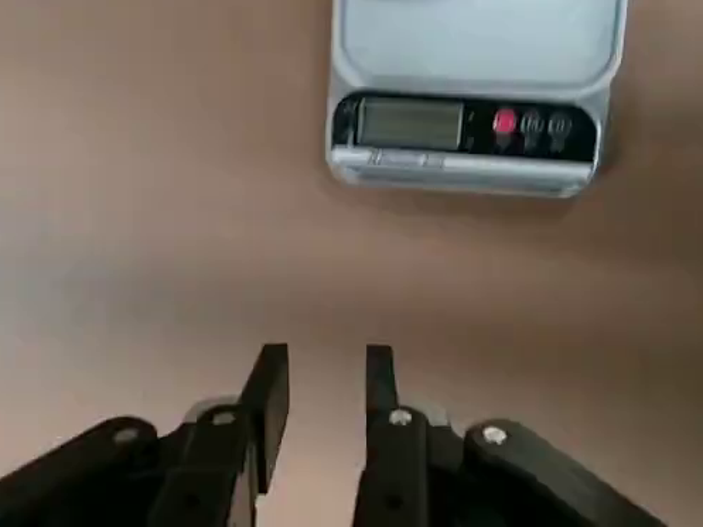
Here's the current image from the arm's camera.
What is the Euclidean distance from the gripper fingertips to the display in millimetres? Roughly is fine. Answer in JSON.
=> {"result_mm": 169}
Which way, and how far, should the hand shift sideways to be centered on the red button in millimetres? Roughly is fine. Answer in JSON. Use signs: + is right.
=> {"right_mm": 85}
What distance along the pointing axis separates the jaws from the red button in millimetres? Roughly is fine. Answer in JSON.
=> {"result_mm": 147}
What up/down adjustment of the end effector, in its own frame, centers it on the red button in millimetres? Roughly is fine. Answer in JSON. Positive means up.
=> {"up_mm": 73}
